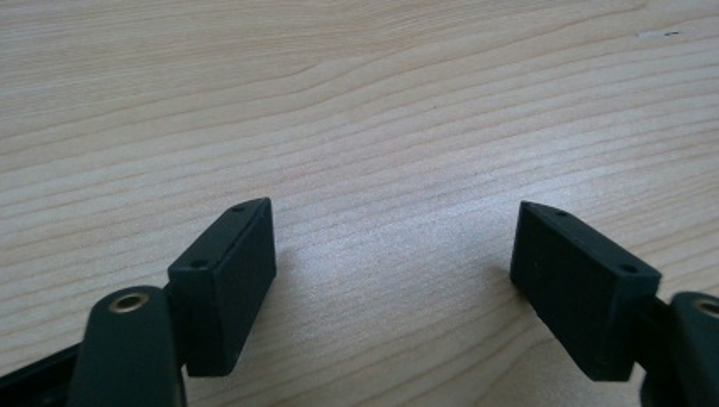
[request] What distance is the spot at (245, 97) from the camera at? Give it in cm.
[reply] 14.1 centimetres.
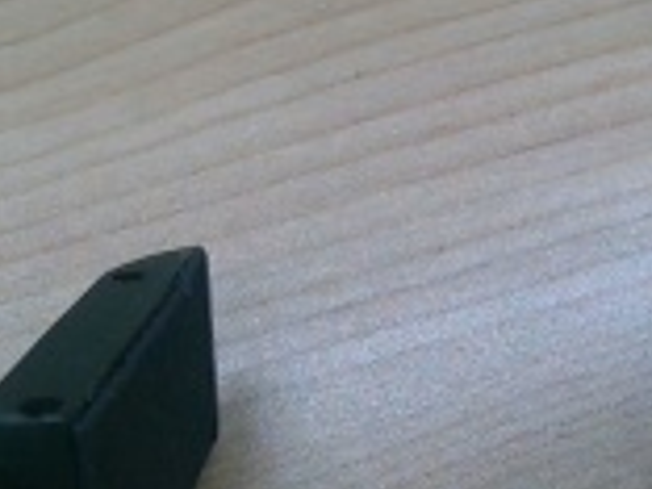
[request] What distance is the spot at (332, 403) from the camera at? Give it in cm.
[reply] 11.1 centimetres.
